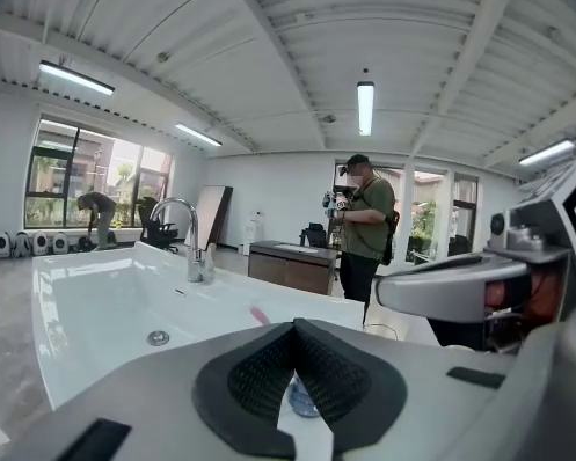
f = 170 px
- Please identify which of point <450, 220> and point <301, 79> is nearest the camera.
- point <301, 79>
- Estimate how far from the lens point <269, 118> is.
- 2.74 metres
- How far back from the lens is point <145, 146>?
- 3.04 metres
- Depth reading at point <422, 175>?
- 3.01 metres
